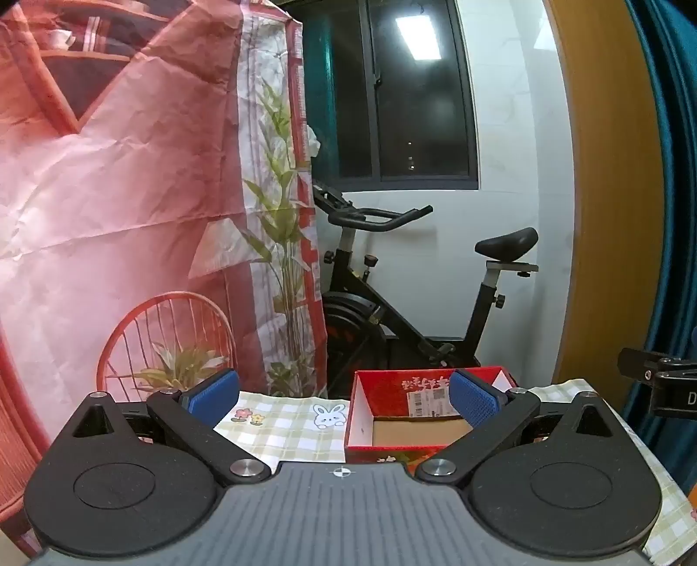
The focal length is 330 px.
point-to-point distance the point at (x=344, y=128)–the point at (x=336, y=365) (centimetres): 122
point-to-point distance the point at (x=438, y=334)–the point at (x=356, y=266) (centimetres): 54
point-to-point distance the point at (x=297, y=386)–the point at (x=149, y=152) (centimetres): 90
